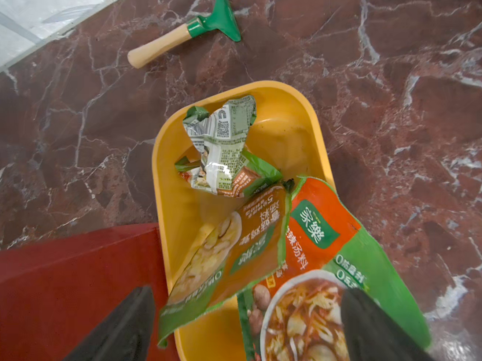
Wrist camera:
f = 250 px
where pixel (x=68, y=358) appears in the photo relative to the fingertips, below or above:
Below
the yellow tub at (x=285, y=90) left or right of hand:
Right
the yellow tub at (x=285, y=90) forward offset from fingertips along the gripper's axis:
15.3 cm
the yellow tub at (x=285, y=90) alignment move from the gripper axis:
Right: 3.3 cm; up: 4.0 cm
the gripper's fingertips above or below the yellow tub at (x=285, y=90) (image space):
Below
